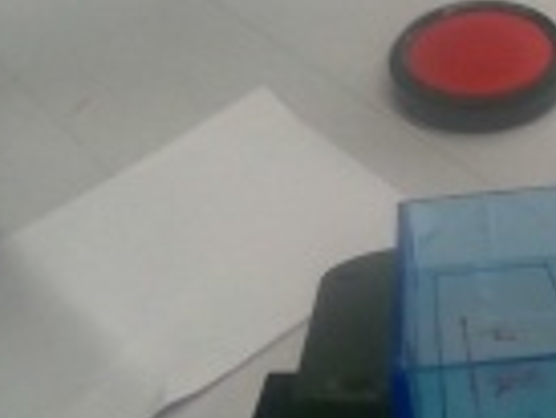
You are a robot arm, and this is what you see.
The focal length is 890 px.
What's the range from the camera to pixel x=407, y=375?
Its depth is about 3.1in.
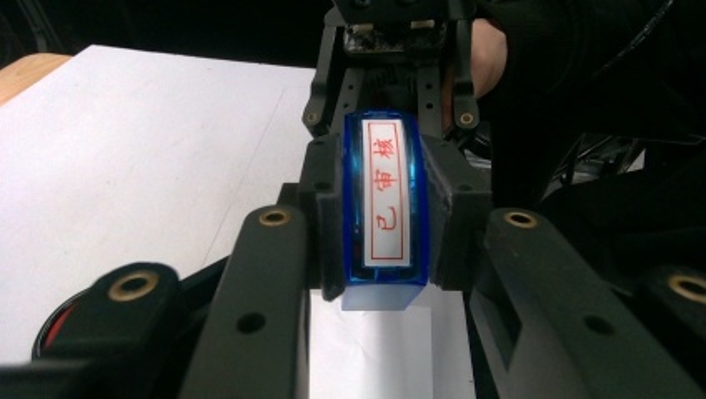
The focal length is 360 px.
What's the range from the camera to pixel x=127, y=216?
Its depth is about 12.0in.
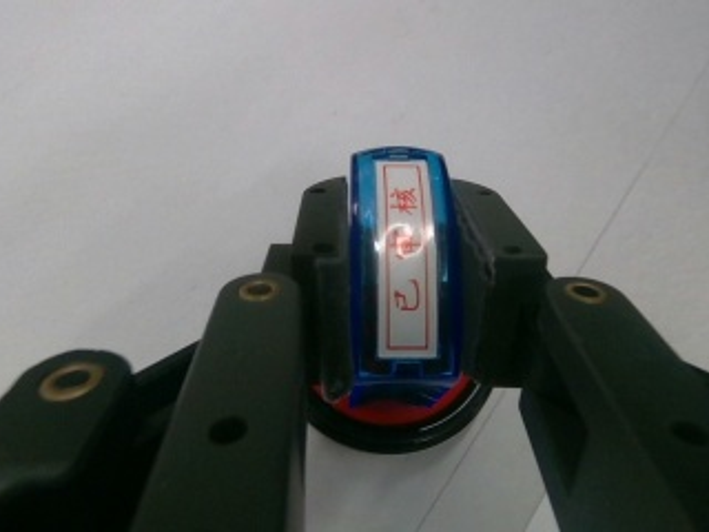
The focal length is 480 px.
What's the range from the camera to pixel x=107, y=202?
Its depth is about 6.2in.
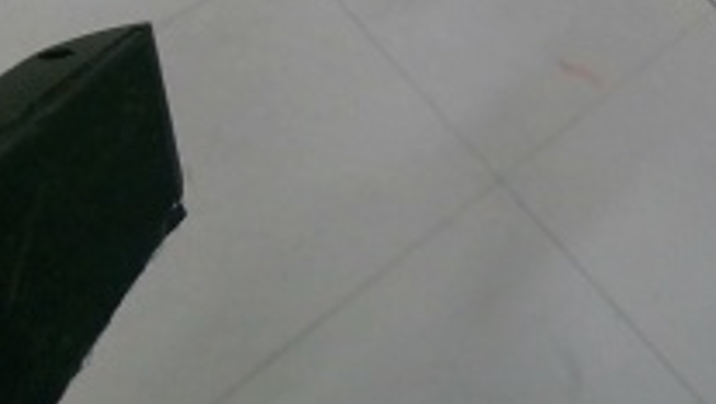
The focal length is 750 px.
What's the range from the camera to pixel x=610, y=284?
Its depth is about 7.2in.
